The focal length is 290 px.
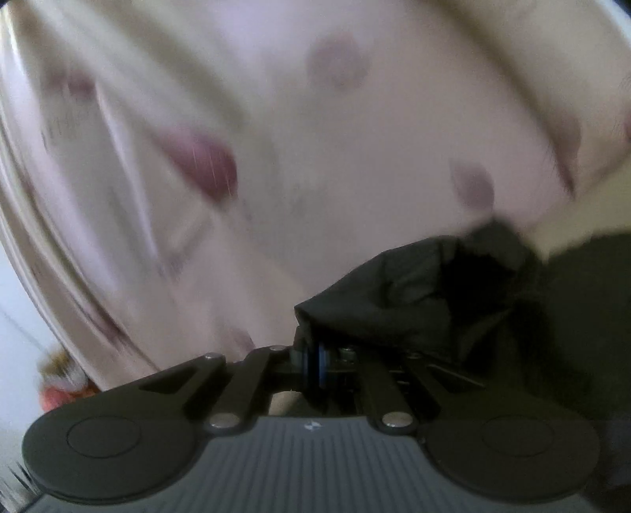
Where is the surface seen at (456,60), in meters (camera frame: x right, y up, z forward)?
(0.135, 0.200, 0.205)

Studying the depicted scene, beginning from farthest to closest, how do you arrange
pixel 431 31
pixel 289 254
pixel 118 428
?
pixel 289 254
pixel 431 31
pixel 118 428

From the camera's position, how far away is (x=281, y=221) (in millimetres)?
328

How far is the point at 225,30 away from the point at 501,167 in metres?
0.337

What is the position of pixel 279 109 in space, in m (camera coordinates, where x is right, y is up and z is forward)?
(-0.037, 0.166, 0.273)

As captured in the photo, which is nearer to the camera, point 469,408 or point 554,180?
point 469,408

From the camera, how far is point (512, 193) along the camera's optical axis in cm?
24.9

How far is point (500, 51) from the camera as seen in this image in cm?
18.4

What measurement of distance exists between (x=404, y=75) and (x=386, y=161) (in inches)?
3.65

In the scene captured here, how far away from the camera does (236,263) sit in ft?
1.410

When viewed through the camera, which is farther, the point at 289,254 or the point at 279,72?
the point at 289,254

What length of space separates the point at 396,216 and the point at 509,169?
135 mm

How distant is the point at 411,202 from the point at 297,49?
0.203 metres

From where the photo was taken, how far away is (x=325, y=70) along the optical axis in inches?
9.75

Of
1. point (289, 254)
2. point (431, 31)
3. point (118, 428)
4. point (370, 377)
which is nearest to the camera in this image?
point (118, 428)

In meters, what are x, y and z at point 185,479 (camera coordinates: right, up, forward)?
(-0.022, -0.036, 0.037)

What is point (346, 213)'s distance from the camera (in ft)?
1.021

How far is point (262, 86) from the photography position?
0.265m

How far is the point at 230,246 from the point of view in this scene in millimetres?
418

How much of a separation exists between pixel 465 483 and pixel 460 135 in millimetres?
290

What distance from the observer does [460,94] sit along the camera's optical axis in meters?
0.222

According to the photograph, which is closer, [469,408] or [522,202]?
[469,408]

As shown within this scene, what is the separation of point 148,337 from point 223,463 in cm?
61.5
